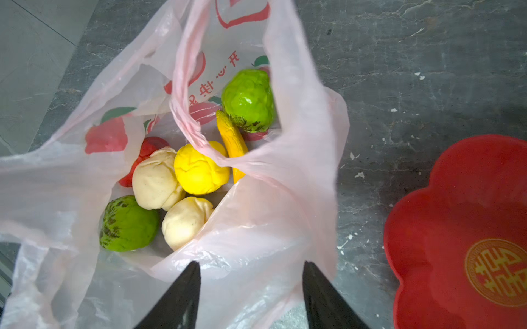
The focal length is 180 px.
Prompt: Were the photo reflected across its vertical midline, where would the red flower-shaped dish at (456,227) end up, right or left?
Response: Left.

Prompt: One statement says the red flower-shaped dish at (456,227) is right of the image centre; another says it is left. Which should be rejected, the second or the first?
Response: The second.

